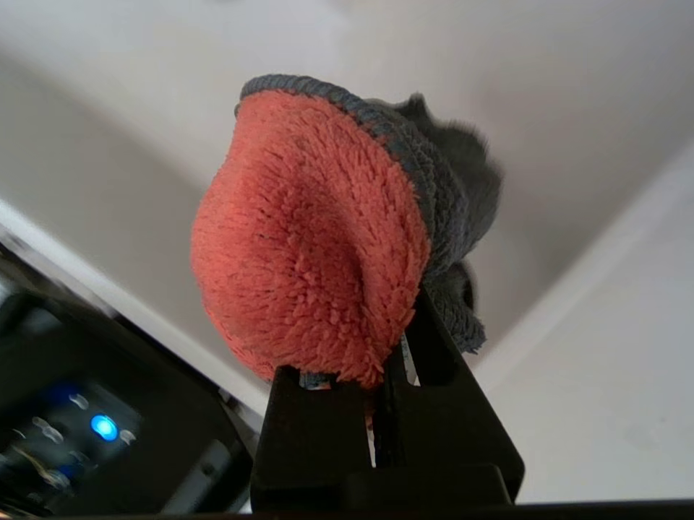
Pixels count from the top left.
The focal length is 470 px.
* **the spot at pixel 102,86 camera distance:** 37 centimetres
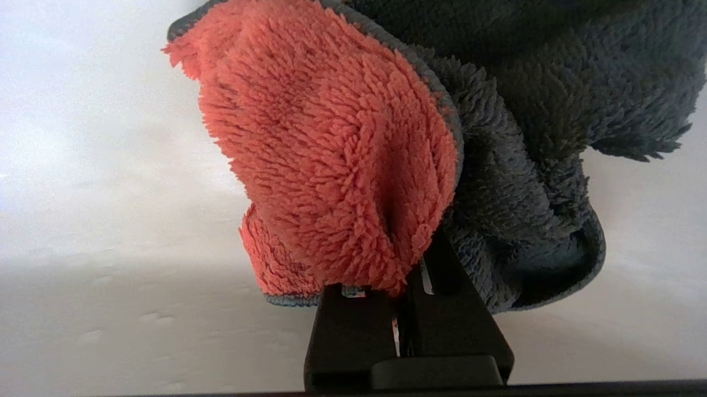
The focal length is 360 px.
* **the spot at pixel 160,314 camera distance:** 16 centimetres
